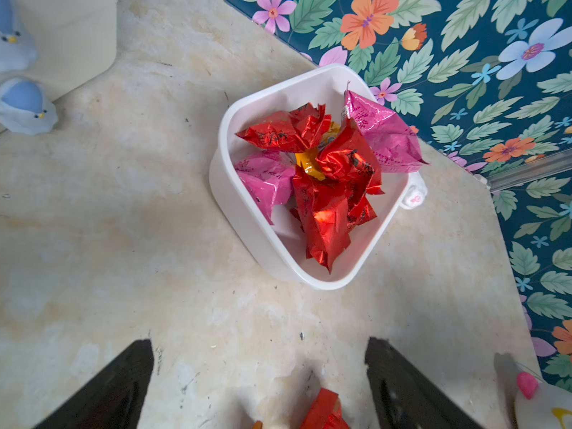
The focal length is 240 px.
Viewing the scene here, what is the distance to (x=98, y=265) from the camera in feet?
0.517

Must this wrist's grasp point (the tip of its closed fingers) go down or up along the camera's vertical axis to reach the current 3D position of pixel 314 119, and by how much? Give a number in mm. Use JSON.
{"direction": "up", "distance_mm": 123}

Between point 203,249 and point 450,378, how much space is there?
0.390 meters

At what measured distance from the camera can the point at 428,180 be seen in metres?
0.498

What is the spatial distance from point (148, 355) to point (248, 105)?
0.552 ft

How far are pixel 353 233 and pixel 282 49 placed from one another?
0.879ft

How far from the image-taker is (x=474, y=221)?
0.579 meters

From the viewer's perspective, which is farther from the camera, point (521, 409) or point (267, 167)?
point (521, 409)

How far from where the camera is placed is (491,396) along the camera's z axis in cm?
40.9

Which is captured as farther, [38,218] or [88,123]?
[88,123]

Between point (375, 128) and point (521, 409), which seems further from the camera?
point (521, 409)

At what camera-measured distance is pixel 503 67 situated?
1.421 feet

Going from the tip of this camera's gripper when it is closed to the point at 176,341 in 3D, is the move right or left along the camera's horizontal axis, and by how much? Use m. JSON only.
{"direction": "left", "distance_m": 0.075}

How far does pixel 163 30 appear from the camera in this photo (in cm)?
24.1

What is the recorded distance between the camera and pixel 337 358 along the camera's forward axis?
25.5cm

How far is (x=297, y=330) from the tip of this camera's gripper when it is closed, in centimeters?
15.4

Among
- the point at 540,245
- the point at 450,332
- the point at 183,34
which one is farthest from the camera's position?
the point at 540,245

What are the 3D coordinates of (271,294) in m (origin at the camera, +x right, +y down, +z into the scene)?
(-0.016, 0.072, 0.230)

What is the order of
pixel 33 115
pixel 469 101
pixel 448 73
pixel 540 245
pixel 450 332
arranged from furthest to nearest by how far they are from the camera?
pixel 540 245
pixel 469 101
pixel 448 73
pixel 450 332
pixel 33 115

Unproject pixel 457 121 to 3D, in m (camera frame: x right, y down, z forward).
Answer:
(0.357, -0.183, 0.536)

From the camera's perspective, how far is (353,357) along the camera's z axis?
26.8 cm

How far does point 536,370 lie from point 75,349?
79.0cm

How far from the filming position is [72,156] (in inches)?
6.53

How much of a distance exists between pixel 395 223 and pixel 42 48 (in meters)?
0.421

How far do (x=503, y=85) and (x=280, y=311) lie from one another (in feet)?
1.793

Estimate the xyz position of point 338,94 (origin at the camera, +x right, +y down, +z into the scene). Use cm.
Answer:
(6.6, -14.5, 31.6)

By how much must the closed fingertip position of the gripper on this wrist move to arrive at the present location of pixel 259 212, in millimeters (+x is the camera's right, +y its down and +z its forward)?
(-12, -52, 73)
